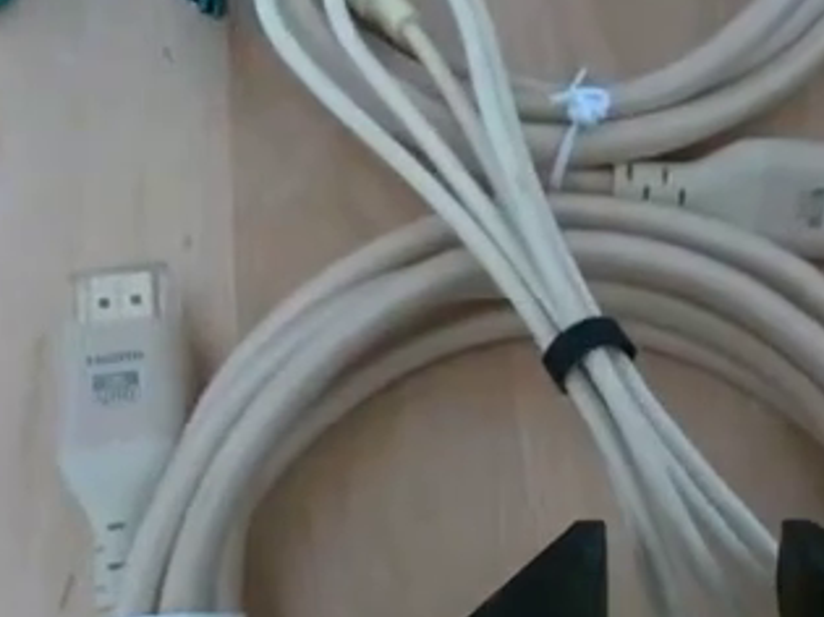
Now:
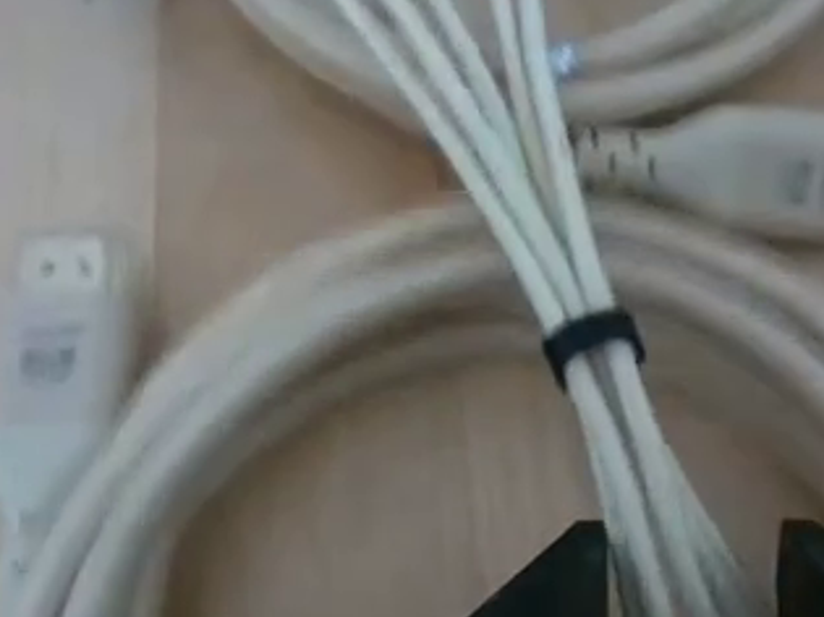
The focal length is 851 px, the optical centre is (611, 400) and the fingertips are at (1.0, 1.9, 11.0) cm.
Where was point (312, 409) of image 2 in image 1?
[360, 397]
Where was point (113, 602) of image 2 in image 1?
[199, 590]
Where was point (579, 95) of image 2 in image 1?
[617, 136]
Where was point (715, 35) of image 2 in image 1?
[733, 77]
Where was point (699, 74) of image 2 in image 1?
[720, 113]
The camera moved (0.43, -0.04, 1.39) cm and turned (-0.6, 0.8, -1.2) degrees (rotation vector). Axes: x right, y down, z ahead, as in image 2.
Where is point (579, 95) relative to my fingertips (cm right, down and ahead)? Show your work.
In image 1: (617, 136)
Lens distortion: small
Without the rotation = (617, 136) rotated by (0.6, -0.8, 1.2) degrees = (611, 126)
Shift in x = 611 - 579 = 32 px
Pixels from centre = 611 - 611 = 0 px
Depth = (focal length × move right - pixels from centre × move ahead) / shift = (851 × 0.43 - 0 × 1.39) / 32 = (365.93 - 0) / 32 = 365.93 / 32 = 11.4 cm
Right of the camera = (x - centre x) × depth / focal length = (579 - 611) × 11.4 / 851 = -0.4 cm
Down from the camera = (y - centre y) × depth / focal length = (95 - 400) × 11.4 / 851 = -4.1 cm
From the fingertips = (right, down, depth) - fingertips = (-0.4, -4.1, 11.4) - (1.0, 1.9, 11.0) = (-1.4, -6.0, 0.4) cm
Would the fingertips close on that exact spot? no
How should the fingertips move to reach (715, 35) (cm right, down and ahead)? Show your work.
In image 1: (733, 77)
Lens distortion: small
Without the rotation = (733, 77) rotated by (0.6, -0.8, 1.2) degrees = (728, 70)
Shift in y = 70 - 35 = 35 px
Pixels from centre = 70 - 400 = -330 px
Depth = (focal length × move down - pixels from centre × move ahead) / shift = (851 × (-0.04) - (-330) × 1.39) / 35 = (-34.04 - (-458.7)) / 35 = 424.66 / 35 = 12.1 cm
Right of the camera = (x - centre x) × depth / focal length = (715 - 611) × 12.1 / 851 = 1.5 cm
Down from the camera = (y - centre y) × depth / focal length = (35 - 400) × 12.1 / 851 = -5.2 cm
From the fingertips = (right, down, depth) - fingertips = (1.5, -5.2, 12.1) - (1.0, 1.9, 11.0) = (0.5, -7.1, 1.1) cm
Would the fingertips close on that exact spot? no
